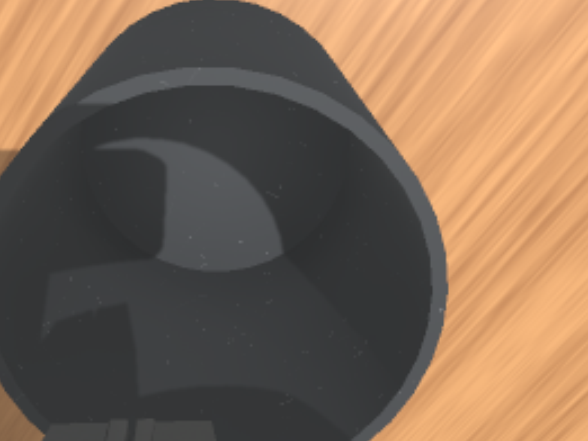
- measured depth of the spot at pixel [282, 158]: 258 mm.
- the spot at pixel [125, 151] to the mug near [212, 248] dist: 43 mm.
- sensor-to-spot at pixel [395, 264] distance: 187 mm.
- the spot at pixel [404, 133] ↔ the spot at pixel [176, 75] distance: 138 mm.
- depth of the mug near [212, 248]: 267 mm.
- farther item, the spot at pixel [113, 93] vs the spot at pixel [404, 133]: The spot at pixel [404, 133].
- sensor-to-spot at pixel [125, 151] distance: 253 mm.
